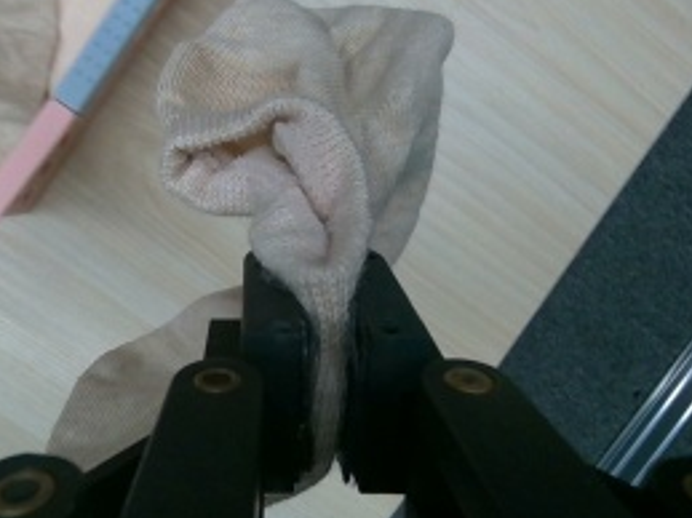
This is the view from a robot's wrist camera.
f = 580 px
The spot at pixel (645, 425) closer than the spot at pixel (73, 332)?
a. No
b. Yes
=> a
Depth reading at the spot at pixel (175, 230)?
a. 283 mm
b. 142 mm
=> a
Distance from the spot at pixel (175, 230) to the spot at pixel (284, 417)?
a. 445 mm
b. 900 mm
c. 220 mm
=> c
